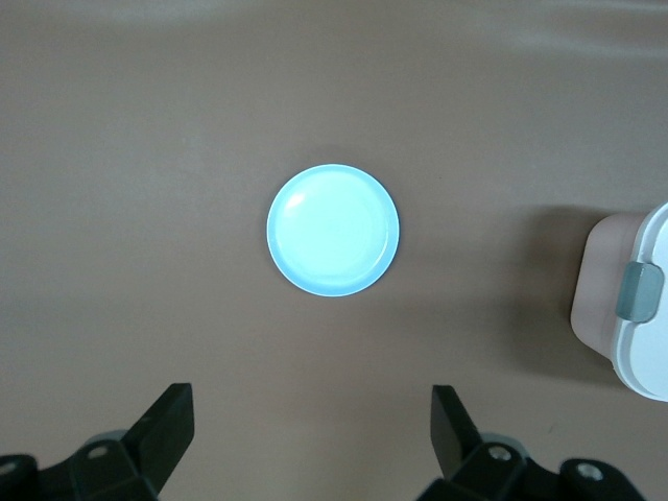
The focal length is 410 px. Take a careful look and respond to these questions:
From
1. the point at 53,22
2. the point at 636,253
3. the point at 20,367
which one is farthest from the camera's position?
the point at 20,367

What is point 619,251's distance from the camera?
1.596ft

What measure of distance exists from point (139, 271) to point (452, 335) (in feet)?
1.549

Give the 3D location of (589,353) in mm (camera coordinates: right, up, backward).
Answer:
(381, -149, -606)

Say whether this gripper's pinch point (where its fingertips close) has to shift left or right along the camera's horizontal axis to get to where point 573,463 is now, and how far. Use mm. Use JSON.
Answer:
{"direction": "right", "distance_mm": 69}

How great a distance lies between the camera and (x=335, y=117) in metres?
0.570

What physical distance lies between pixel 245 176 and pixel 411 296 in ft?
0.974

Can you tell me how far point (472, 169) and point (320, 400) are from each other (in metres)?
0.407

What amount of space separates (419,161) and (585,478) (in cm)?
52.1

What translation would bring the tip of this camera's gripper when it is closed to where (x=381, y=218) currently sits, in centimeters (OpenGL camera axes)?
(7.3, 11.4, -41.2)

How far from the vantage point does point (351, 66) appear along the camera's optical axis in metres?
0.563

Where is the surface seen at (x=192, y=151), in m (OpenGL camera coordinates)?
(-0.206, 0.147, -0.574)

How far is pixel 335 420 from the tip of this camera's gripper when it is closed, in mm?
489

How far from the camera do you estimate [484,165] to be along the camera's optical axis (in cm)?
57.8

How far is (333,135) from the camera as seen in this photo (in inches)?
22.55

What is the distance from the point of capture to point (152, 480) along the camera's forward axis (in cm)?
12.3

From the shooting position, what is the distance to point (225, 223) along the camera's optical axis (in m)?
0.584

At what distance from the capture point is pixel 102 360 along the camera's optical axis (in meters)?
0.604

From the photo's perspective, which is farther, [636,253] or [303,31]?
[303,31]

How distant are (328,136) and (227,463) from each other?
519 mm

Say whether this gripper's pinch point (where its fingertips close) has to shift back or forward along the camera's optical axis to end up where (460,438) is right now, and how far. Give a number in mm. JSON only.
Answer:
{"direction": "back", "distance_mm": 49}

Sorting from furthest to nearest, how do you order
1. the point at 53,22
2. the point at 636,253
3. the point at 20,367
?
the point at 20,367 → the point at 53,22 → the point at 636,253

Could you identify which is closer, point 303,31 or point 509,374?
point 303,31

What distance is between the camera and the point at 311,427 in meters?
0.616

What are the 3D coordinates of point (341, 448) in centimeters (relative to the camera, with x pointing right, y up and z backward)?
(0.7, -29.7, -62.0)

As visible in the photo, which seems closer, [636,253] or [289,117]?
[636,253]

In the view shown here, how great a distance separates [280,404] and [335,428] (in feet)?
0.303
